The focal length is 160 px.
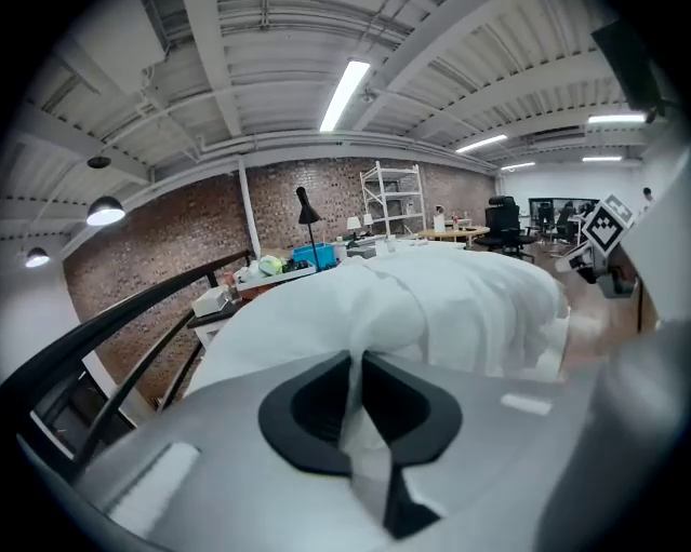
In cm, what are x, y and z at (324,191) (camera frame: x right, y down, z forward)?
(-38.3, -155.2, 279.1)

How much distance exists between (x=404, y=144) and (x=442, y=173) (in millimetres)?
1728

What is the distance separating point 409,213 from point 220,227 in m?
3.38

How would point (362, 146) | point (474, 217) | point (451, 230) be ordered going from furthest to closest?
point (474, 217)
point (362, 146)
point (451, 230)

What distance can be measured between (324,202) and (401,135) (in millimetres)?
2560

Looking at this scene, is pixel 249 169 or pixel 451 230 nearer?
pixel 451 230

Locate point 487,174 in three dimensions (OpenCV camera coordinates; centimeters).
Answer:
(524.1, -375.8, 425.9)

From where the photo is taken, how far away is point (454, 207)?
4.03 meters

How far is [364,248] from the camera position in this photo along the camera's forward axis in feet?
3.88

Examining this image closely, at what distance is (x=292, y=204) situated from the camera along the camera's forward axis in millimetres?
2652

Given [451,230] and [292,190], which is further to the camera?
[292,190]

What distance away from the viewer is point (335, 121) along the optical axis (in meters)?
1.57

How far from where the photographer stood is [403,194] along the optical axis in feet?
8.91

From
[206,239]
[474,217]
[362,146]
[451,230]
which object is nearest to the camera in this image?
[451,230]

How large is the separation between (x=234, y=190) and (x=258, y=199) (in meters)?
0.47

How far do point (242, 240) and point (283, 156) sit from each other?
1.64 metres

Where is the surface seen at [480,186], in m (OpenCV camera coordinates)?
(4.828, -3.202, 4.359)

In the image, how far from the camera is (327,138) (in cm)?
222.8

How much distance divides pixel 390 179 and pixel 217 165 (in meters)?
3.31

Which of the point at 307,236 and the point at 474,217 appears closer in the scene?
the point at 307,236

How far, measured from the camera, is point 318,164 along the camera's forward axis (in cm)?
264.5

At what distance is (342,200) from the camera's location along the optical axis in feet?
9.62

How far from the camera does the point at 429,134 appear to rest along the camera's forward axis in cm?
247.5
